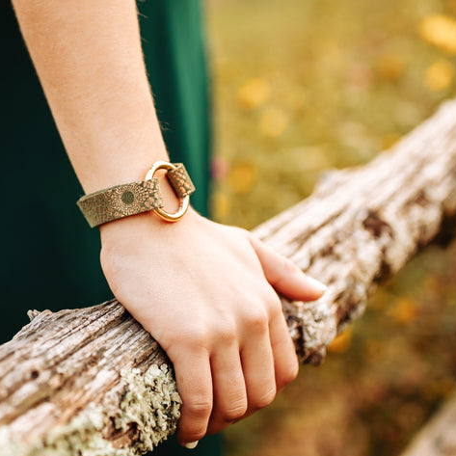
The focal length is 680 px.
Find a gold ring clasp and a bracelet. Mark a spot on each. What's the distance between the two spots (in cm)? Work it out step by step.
Gold ring clasp: pixel (181, 200), depth: about 36.9 cm
Bracelet: pixel (138, 197), depth: about 35.2 cm
Offset in the image plane: about 2.2 cm
Depth offset = 36.9 - 35.2 = 1.7 cm
Distance = sqrt(offset in the image plane^2 + depth offset^2) = sqrt(2.2^2 + 1.7^2) = 2.8 cm
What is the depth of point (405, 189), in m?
0.517
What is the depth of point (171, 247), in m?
0.351
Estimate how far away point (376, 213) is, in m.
0.488
